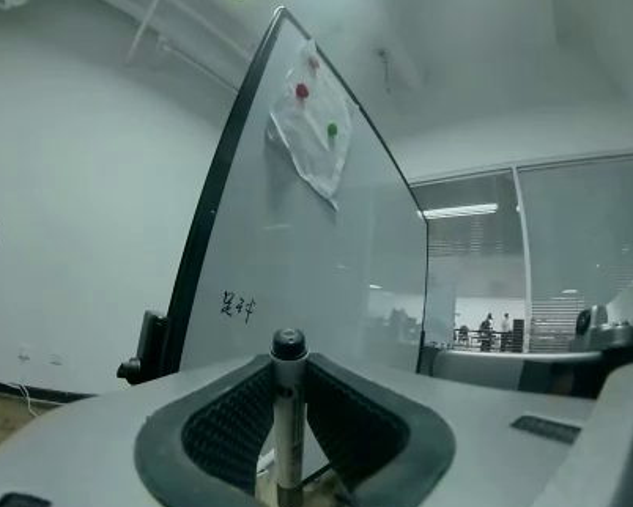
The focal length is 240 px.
- Say which is more distant from the camera: the spot at pixel 314,137 or the spot at pixel 126,273. Format: JSON
- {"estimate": "spot at pixel 126,273"}
- whether the spot at pixel 233,33 is farther from the viewer than the spot at pixel 287,118
Format: JSON
- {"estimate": true}
- Where along the depth axis is the spot at pixel 104,323, counting from the camera? In feet, please. Format: JSON
- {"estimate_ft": 4.7}
- What's the distance between the spot at pixel 104,323 and the spot at pixel 314,137? In feet, please. Format: JSON
- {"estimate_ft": 6.9}
- distance from camera to the spot at pixel 490,88? In feet, please. Format: JSON
- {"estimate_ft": 5.5}
- Give an estimate of the distance between the spot at pixel 126,273 and the spot at pixel 233,33. In feet, please. Format: JSON
- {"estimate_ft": 8.2}
- Let me know the depth of the spot at pixel 96,273. In feet, please. Format: JSON
- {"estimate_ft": 4.6}
